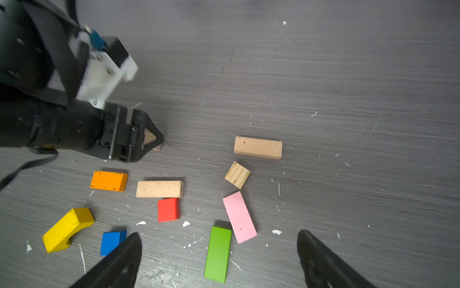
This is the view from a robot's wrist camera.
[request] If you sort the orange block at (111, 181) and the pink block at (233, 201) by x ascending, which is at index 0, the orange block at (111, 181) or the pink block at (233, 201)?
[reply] the orange block
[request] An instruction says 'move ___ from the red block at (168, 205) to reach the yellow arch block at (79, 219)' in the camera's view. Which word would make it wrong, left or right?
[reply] right
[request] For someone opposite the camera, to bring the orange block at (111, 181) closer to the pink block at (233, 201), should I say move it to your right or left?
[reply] left
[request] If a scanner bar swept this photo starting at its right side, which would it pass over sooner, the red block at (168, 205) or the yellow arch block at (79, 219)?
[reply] the red block
